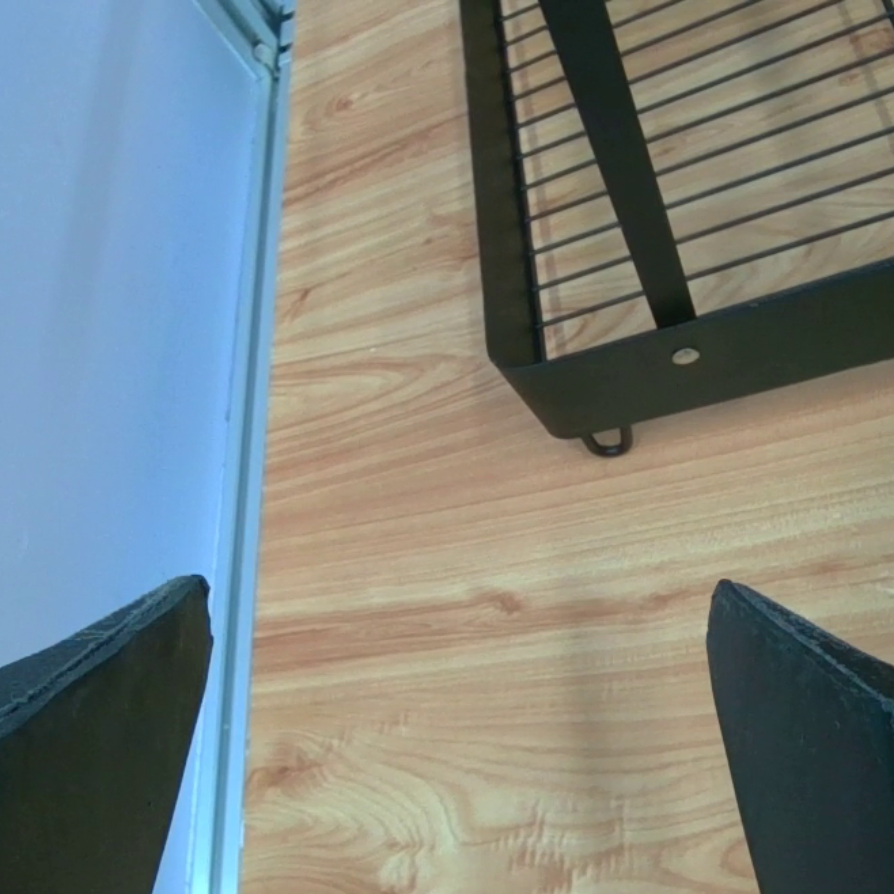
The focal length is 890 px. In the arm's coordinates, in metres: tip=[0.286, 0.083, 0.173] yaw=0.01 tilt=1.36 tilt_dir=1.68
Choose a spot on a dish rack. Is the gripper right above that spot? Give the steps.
Dish rack: at (809, 188)
Where the gripper would land: (677, 763)
Gap right in the image ≈ 0.074 m
Gap up in the image ≈ 0.210 m
Image right, in the arm's axes = (cos(yaw), sin(yaw)) = (cos(0.01), sin(0.01)) = (1.000, 0.010)
Image up, in the arm's axes = (-sin(yaw), cos(yaw)) = (-0.010, 1.000)
Move = gap right × image right + gap up × image up = 0.074 × (1.000, 0.010) + 0.210 × (-0.010, 1.000) = (0.072, 0.211) m
Target = tip + move = (0.286, 0.083) + (0.072, 0.211) = (0.358, 0.294) m
Length of the move = √(0.072² + 0.211²) = 0.223 m
Lined up (within 0.02 m)? 0.223 ≥ 0.02, so no
